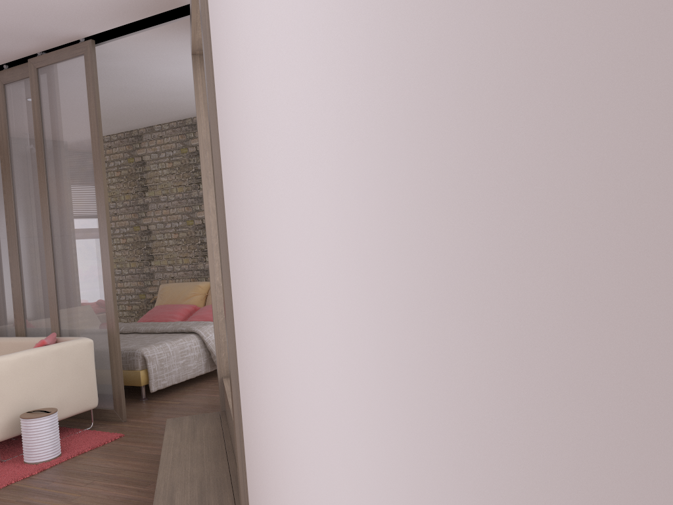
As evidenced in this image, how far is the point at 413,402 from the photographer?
0.39 m

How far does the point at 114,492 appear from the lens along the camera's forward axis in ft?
11.3

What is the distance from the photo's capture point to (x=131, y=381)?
5.51m

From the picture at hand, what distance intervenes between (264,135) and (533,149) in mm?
804

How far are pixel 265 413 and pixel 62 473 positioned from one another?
10.3 feet

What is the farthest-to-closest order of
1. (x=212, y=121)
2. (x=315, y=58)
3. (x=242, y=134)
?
(x=212, y=121) → (x=242, y=134) → (x=315, y=58)

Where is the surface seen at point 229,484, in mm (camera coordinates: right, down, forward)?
(-519, 1120, 2817)

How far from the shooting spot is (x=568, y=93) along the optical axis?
0.69 feet

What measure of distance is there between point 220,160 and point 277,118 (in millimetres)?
1462

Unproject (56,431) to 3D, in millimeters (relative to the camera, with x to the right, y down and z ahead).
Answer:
(-1972, 1259, 4111)

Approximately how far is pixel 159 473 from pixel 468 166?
315 cm

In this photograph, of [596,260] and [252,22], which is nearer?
[596,260]

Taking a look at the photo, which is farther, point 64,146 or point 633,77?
point 64,146

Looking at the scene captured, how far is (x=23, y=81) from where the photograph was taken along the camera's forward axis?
5345 mm

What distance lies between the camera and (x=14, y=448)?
436 cm

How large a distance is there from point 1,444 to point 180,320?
3018mm

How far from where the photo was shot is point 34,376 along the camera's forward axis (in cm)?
429

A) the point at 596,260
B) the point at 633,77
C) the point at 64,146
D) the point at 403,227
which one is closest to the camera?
the point at 633,77

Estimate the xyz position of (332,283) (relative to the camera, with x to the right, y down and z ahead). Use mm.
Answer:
(-4, 32, 592)

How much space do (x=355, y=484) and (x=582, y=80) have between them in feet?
1.52

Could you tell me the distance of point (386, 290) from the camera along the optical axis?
427mm

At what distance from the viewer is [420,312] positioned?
36 cm

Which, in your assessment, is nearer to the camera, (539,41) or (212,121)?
(539,41)
